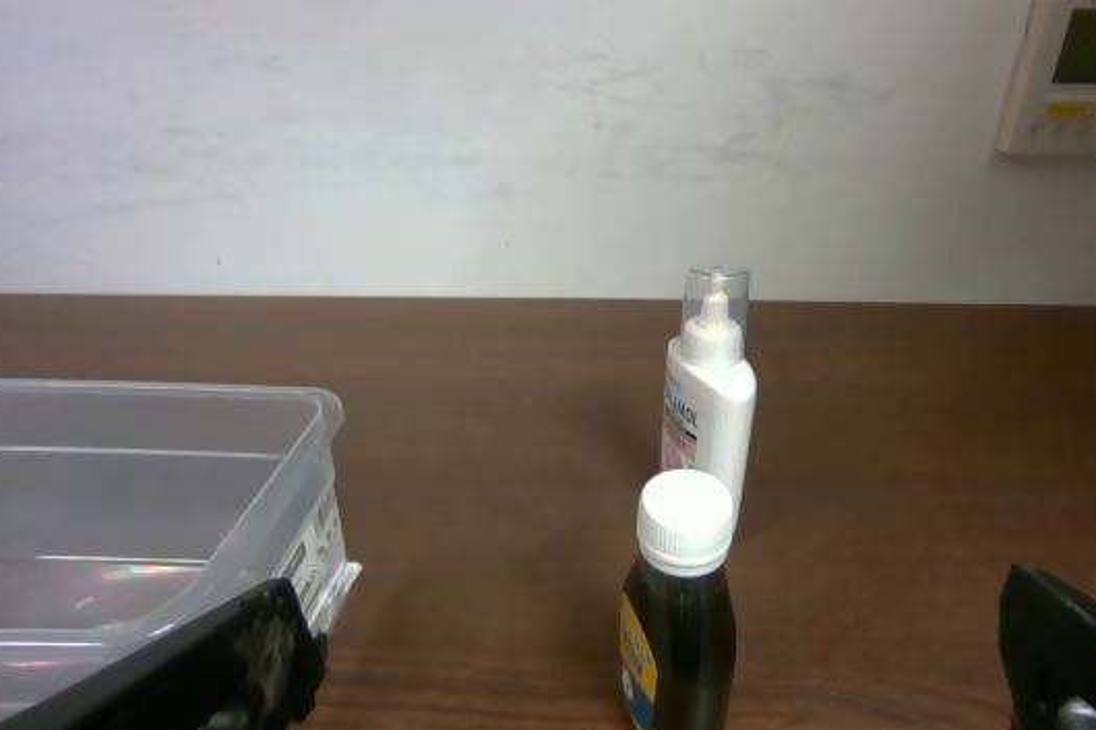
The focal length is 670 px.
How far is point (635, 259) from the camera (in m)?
0.611
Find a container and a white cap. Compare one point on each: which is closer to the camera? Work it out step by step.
Container: at (156, 499), depth ≈ 33.5 cm
White cap: at (687, 515), depth ≈ 20.2 cm
Compare the depths: 20.2 < 33.5
Answer: white cap
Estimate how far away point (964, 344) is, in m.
0.556
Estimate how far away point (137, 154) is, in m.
0.565
